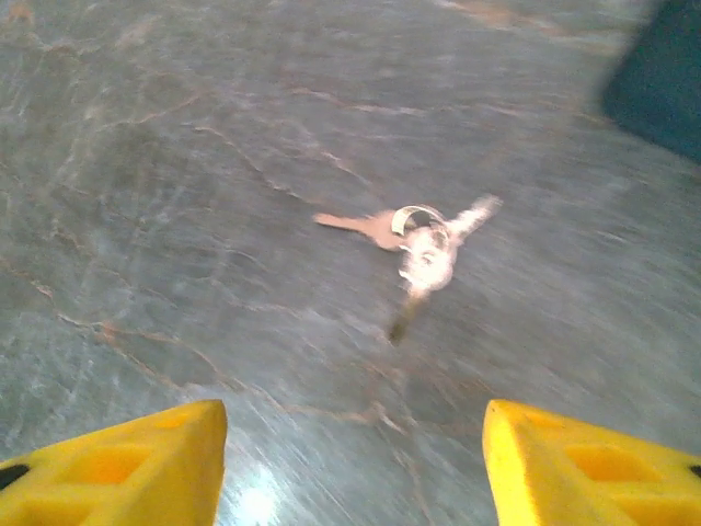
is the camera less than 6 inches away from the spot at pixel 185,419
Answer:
Yes.
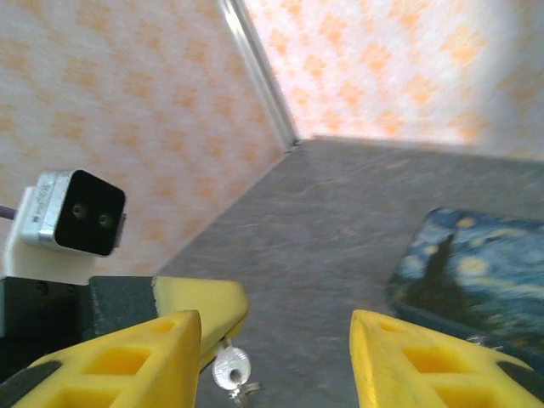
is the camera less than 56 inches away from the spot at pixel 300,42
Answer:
Yes.
